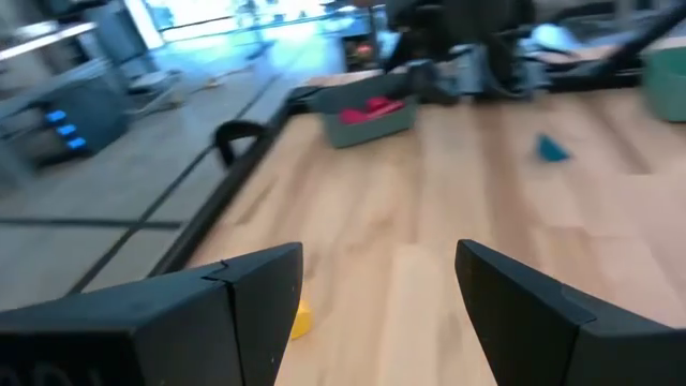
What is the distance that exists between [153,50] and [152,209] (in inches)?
120.14

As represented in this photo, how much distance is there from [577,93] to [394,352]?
1.610 feet

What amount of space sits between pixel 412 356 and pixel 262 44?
478.4 cm

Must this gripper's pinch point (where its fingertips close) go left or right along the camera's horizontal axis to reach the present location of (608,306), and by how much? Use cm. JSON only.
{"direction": "right", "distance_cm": 3.9}

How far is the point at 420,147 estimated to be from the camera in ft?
1.594

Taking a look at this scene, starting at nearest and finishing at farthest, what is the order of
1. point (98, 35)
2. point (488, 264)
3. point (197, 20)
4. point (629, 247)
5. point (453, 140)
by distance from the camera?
point (488, 264) → point (629, 247) → point (453, 140) → point (98, 35) → point (197, 20)

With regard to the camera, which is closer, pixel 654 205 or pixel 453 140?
pixel 654 205

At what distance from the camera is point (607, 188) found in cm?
35.8

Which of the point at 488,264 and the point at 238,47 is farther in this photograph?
the point at 238,47

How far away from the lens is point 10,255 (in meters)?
1.929

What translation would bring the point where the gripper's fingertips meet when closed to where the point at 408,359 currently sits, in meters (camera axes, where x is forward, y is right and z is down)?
(0.149, 0.037, 0.103)

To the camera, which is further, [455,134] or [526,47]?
[526,47]

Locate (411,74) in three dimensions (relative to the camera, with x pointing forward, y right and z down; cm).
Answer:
(53.4, 9.9, -18.8)

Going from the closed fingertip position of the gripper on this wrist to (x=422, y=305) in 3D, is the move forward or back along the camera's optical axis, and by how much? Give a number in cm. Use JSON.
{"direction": "forward", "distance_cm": 18.3}

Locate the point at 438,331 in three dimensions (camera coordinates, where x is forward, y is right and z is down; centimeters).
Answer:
(27.2, 7.3, 10.6)

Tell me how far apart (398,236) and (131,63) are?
14.698 feet

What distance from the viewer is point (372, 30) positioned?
1.800 meters

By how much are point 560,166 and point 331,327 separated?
0.316m

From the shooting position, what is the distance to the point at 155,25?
4.305 metres

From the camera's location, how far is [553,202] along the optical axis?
0.357 meters

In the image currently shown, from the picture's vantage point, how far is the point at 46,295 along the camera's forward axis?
1.621 m

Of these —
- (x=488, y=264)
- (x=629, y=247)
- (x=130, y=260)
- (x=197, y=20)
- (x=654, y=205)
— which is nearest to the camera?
(x=488, y=264)

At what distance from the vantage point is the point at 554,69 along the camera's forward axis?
0.550 m

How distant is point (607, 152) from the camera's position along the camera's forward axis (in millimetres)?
402

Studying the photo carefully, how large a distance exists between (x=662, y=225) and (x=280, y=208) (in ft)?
1.276

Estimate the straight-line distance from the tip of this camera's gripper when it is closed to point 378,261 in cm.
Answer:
23.5

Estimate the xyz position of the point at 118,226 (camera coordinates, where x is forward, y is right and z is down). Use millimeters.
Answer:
(1951, -1293, 171)
